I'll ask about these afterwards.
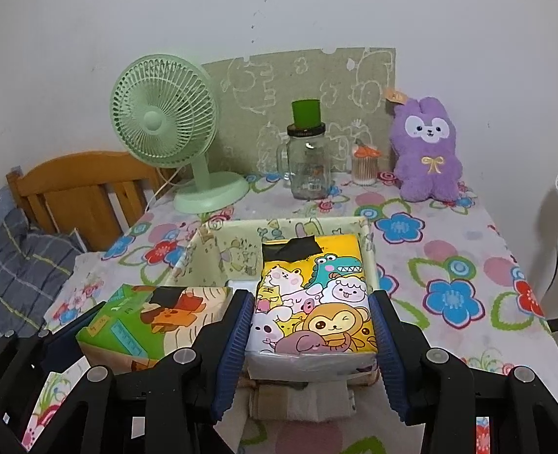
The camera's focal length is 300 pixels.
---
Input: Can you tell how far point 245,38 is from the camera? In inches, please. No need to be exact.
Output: 22 inches
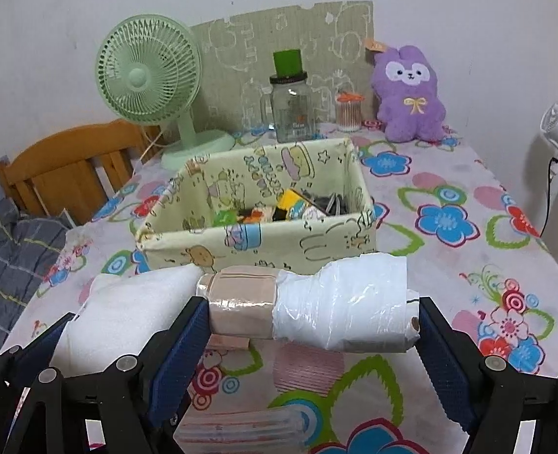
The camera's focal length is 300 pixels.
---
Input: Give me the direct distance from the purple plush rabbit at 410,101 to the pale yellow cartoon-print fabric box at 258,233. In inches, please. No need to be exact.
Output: 17 inches
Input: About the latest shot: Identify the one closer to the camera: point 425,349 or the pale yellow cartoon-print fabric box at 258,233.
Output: Point 425,349
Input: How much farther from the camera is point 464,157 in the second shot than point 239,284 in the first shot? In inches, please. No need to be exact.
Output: 2 inches
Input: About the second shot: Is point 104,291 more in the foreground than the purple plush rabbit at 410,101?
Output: Yes
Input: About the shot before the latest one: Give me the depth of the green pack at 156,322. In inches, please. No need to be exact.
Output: 5 inches
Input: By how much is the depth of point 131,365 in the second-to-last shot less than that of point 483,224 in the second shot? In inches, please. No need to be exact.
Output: 8 inches
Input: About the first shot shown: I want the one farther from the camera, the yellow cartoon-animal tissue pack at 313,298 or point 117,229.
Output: Point 117,229
